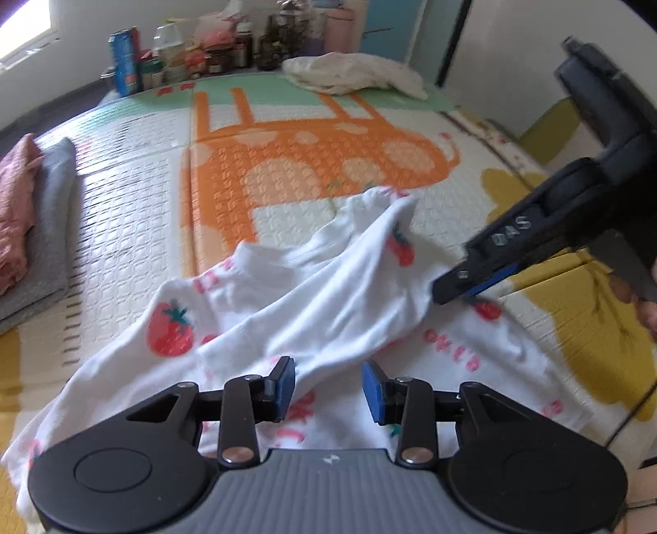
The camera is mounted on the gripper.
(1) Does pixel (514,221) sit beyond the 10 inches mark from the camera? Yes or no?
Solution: no
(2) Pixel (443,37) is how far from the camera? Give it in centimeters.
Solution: 131.9 centimeters
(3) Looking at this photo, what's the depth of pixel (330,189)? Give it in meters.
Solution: 0.311 meters
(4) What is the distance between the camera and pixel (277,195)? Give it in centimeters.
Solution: 29.6 centimeters
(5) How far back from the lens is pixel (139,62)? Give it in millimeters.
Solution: 413 millimeters
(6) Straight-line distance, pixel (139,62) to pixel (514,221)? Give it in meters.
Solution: 0.713 meters
